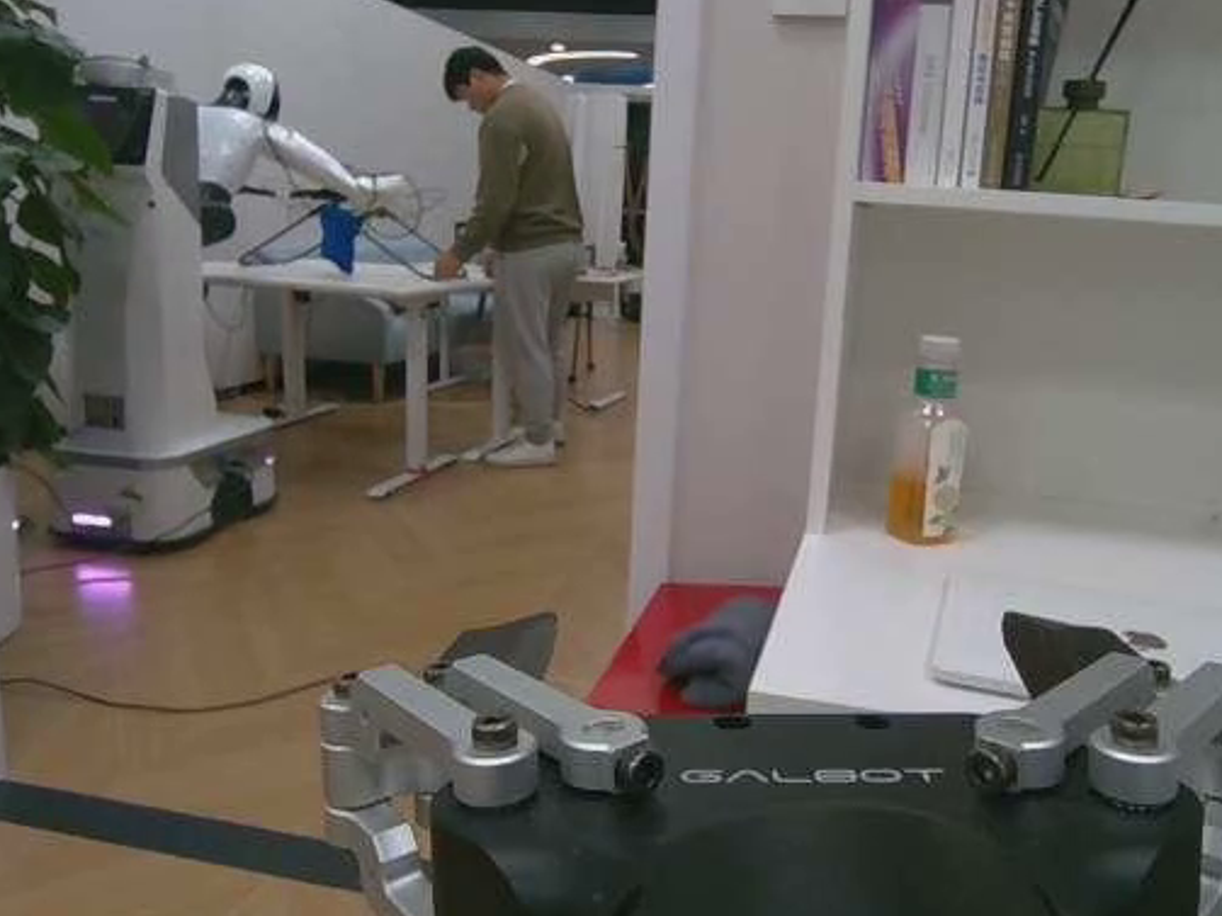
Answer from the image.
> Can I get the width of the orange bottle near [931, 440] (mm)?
65 mm
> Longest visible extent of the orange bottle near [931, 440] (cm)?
20 cm
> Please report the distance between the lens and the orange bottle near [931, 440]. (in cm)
91 cm
